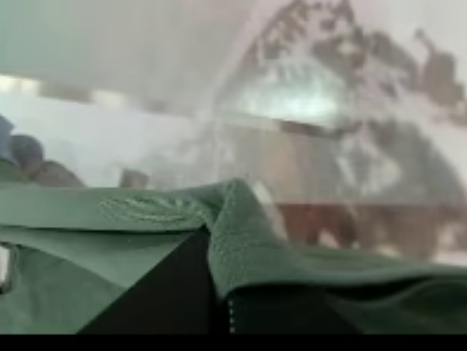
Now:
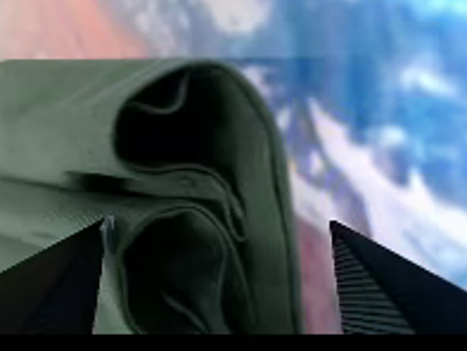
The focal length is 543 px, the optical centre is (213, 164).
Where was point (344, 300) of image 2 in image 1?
on the gripper
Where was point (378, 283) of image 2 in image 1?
on the gripper
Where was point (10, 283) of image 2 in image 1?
on the gripper
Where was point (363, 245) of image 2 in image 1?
on the gripper
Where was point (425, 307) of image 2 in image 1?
on the gripper
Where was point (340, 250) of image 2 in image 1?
on the gripper
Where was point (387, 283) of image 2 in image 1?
on the gripper
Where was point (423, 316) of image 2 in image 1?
on the gripper
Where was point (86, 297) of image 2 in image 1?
on the gripper
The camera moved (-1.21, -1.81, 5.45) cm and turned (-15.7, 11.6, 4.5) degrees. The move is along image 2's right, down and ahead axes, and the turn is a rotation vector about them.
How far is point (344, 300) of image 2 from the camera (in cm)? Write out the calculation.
Same point in image 1: it moves with the camera, so can't triangulate
Estimated depth ~ 18.2 cm
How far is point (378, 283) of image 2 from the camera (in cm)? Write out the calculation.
Same point in image 1: it moves with the camera, so can't triangulate
Estimated depth ~ 15.2 cm
